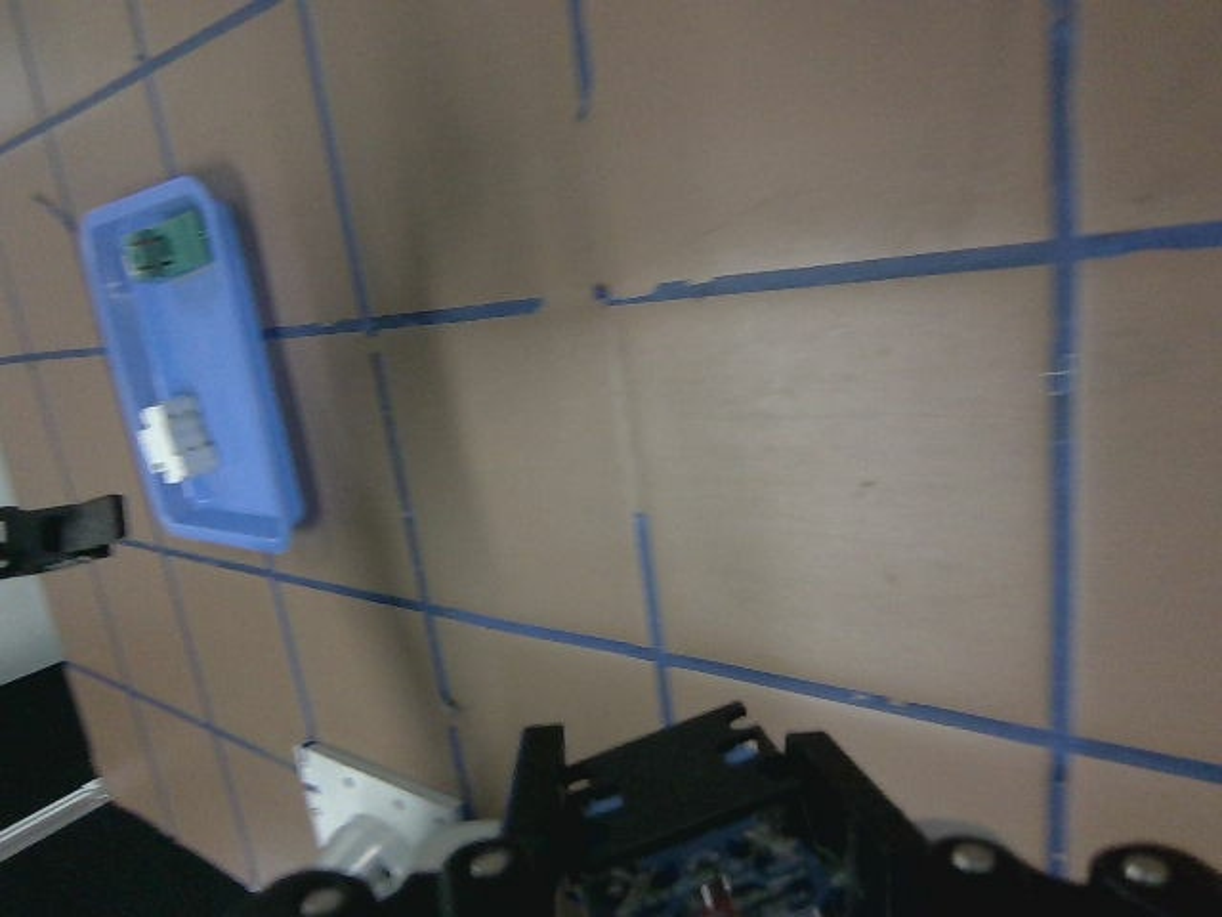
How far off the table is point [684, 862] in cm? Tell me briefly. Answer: Relative to the table, the height of point [684, 862] is 33 centimetres.
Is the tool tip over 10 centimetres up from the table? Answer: Yes
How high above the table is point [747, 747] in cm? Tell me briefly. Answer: Point [747, 747] is 31 centimetres above the table.
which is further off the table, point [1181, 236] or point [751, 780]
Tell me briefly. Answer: Of point [1181, 236] and point [751, 780], point [751, 780] is higher.
